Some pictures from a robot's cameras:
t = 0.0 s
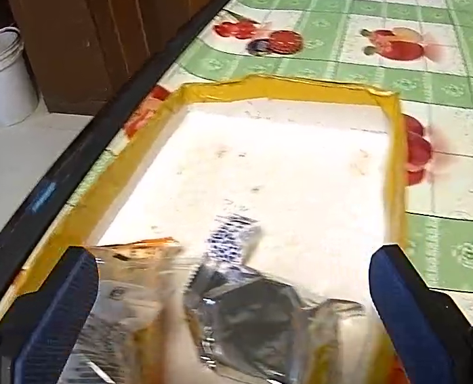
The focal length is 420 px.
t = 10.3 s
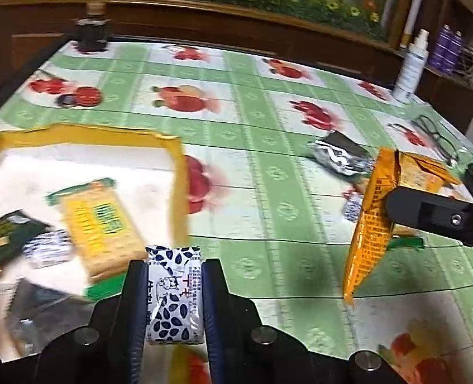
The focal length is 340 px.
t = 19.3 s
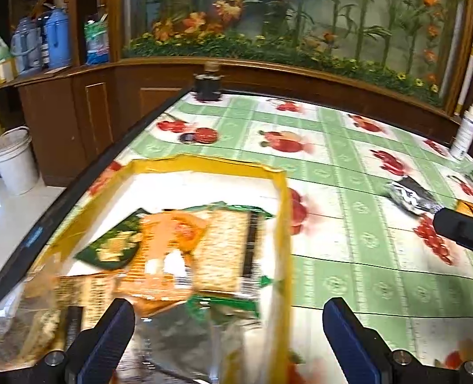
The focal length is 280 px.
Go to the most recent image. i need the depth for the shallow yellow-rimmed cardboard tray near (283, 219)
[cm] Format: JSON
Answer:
{"result_cm": 24.2}
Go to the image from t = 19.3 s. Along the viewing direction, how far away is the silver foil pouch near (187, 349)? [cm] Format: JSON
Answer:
{"result_cm": 15.2}
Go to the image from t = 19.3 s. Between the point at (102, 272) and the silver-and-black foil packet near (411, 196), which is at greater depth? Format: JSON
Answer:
{"result": "silver-and-black foil packet near (411, 196)"}
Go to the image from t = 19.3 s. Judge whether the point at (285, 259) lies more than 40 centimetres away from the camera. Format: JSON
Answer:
{"result": false}
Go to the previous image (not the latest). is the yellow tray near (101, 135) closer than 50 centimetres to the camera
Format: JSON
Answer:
{"result": true}
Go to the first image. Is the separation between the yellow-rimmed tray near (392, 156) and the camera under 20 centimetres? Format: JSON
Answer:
{"result": false}
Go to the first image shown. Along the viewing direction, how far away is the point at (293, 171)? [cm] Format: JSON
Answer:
{"result_cm": 30.8}
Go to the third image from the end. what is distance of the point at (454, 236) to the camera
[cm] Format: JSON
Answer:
{"result_cm": 25.2}
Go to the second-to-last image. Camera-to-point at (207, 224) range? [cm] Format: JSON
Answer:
{"result_cm": 29.7}
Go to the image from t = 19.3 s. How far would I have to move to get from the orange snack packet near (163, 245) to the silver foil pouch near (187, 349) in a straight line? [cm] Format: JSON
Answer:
{"result_cm": 8.9}
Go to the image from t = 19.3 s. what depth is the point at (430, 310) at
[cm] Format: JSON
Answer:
{"result_cm": 20.7}
